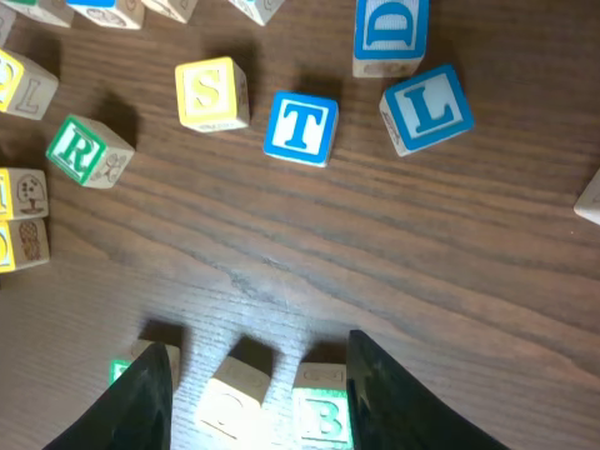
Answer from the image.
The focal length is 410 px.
Operator: Tell me the distance from the camera to the yellow cube at (233, 403).
Robot: Roughly 0.211 metres from the viewpoint.
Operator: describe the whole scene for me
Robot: Wooden letter blocks in blue, yellow and green are scattered over a brown wood-grain surface, seen from above. Most are near the top and left, with a few more at the bottom. Two black gripper fingers reach in from the bottom edge, on either side of some of the blocks.
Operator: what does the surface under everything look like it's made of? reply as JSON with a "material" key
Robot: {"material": "wood"}
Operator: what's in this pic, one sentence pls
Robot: Several alphabet blocks lie on a dark wood-grain surface, with two black gripper fingers at the bottom of the view.
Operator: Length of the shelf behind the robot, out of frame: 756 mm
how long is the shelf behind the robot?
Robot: The shelf is 756 mm long.
Operator: Is the gripper lined up with the yellow cube at (233, 403) to within 0.048 metres?
Robot: No.
